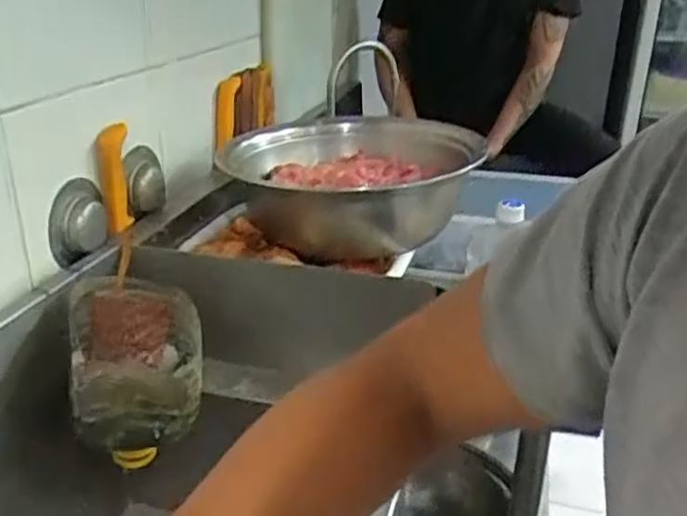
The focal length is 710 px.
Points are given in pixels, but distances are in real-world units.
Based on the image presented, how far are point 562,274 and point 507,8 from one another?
1315 millimetres

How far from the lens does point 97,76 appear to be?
0.936m

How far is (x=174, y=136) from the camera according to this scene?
1.020 m

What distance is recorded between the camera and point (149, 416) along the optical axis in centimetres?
73.0

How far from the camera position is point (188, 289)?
772 mm

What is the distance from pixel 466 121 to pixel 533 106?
18.1 centimetres

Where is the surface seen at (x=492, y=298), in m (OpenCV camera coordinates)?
(0.073, 0.020, 0.348)

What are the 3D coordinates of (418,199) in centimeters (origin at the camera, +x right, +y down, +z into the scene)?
(9.6, -7.6, 90.7)

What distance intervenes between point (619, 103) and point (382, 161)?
1231 millimetres

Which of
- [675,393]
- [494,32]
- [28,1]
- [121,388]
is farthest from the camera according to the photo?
[494,32]

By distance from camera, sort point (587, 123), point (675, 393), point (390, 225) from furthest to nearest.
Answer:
point (587, 123)
point (390, 225)
point (675, 393)

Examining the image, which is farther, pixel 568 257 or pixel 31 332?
pixel 31 332

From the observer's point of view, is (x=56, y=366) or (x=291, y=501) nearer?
(x=291, y=501)

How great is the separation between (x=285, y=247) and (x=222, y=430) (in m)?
0.252

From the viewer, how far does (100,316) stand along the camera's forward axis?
29.20 inches

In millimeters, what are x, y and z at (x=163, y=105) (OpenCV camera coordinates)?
(-243, -206, 957)

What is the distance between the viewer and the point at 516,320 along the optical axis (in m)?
0.330

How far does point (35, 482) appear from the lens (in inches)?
30.86

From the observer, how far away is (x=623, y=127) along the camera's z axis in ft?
6.598

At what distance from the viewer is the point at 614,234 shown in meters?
0.287

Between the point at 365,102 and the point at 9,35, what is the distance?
1041 millimetres

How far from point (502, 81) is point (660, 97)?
0.736 meters

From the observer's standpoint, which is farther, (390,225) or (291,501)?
(390,225)
